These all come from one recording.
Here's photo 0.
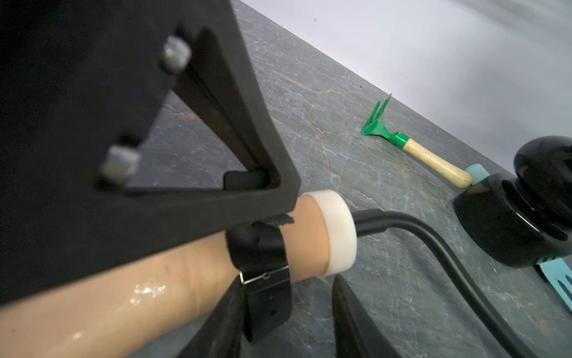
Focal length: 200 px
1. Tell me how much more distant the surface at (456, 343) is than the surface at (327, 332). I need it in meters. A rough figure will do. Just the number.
0.02
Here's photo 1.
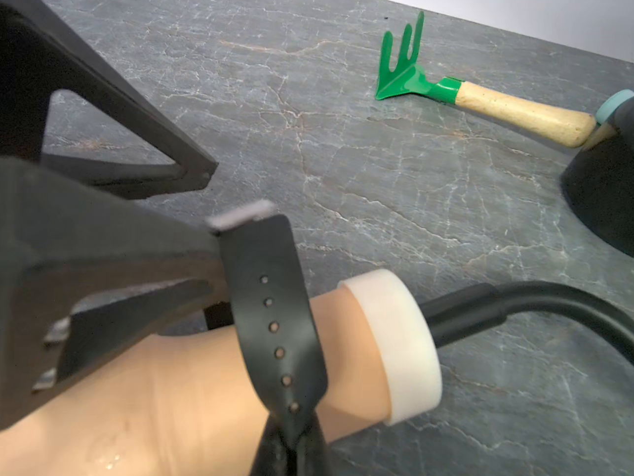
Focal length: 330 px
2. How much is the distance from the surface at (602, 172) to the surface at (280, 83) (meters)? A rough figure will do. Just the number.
0.23
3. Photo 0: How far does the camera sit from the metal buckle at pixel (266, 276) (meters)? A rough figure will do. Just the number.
0.09
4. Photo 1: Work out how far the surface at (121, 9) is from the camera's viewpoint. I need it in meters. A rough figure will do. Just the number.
0.35
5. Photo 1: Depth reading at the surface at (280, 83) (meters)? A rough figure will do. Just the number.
0.29
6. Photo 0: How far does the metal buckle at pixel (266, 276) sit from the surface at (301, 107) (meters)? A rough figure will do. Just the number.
0.23
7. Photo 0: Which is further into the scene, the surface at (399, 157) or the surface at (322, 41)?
surface at (322, 41)
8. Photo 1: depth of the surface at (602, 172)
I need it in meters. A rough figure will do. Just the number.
0.21
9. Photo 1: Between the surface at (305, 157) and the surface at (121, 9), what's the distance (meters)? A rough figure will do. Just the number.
0.30
